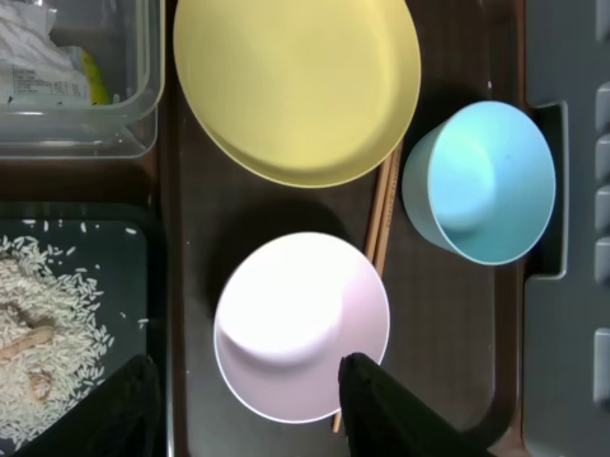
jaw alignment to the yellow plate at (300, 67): right 4.1 centimeters, then up 4.6 centimeters
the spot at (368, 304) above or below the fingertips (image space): above
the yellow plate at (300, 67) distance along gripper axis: 25.6 centimeters
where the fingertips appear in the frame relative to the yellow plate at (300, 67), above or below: below
